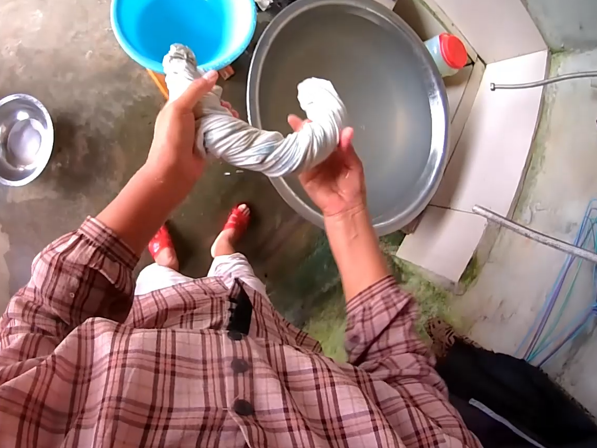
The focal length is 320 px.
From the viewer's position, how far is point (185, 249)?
4.061ft

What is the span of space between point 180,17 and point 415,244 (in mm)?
1061

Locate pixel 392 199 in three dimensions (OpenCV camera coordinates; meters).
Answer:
(0.285, -0.067, 0.949)

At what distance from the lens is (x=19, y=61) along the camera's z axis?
0.823 metres

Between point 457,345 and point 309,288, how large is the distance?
0.800 metres

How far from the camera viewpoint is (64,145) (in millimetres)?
977

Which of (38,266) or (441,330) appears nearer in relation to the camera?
(38,266)

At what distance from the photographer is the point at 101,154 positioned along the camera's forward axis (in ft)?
3.516

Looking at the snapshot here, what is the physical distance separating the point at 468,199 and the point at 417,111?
361 mm

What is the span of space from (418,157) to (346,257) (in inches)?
26.51

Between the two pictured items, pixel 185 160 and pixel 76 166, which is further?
pixel 76 166

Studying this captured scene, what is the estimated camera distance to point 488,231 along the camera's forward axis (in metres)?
0.911

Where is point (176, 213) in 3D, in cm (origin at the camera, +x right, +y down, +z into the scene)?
(-47.5, -3.6, 119.7)

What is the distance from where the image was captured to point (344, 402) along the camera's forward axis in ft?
0.715

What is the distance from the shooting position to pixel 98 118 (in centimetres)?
100.7

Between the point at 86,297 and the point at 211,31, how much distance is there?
29.61 inches

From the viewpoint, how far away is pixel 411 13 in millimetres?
1090

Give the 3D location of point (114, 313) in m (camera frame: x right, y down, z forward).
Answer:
(-0.195, 0.105, 0.304)

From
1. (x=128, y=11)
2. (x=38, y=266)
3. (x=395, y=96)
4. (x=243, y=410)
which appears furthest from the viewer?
(x=395, y=96)

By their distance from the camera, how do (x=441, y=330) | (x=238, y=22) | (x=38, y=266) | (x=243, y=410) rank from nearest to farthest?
(x=243, y=410)
(x=38, y=266)
(x=238, y=22)
(x=441, y=330)

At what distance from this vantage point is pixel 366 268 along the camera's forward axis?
1.351 ft

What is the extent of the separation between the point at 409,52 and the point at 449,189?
0.519 m

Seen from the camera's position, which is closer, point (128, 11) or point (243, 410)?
point (243, 410)
